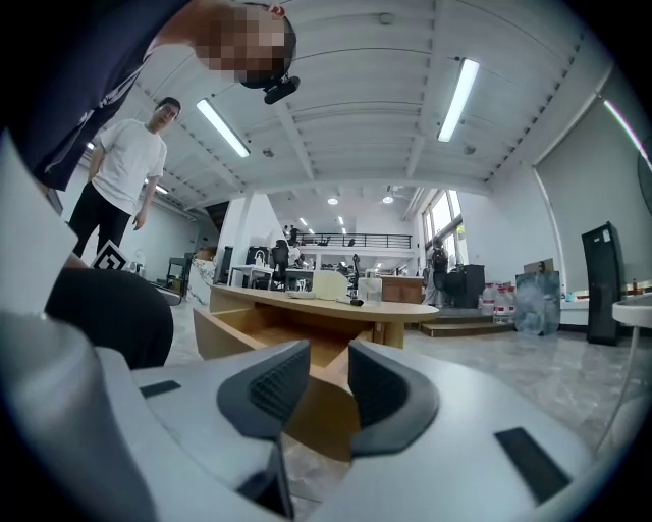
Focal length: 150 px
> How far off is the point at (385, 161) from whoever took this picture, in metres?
2.57 m
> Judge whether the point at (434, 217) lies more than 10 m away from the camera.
no
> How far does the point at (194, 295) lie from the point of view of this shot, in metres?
2.31 m
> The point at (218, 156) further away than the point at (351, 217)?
no
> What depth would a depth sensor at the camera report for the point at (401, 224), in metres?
6.00 m
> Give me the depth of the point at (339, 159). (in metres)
2.67 m
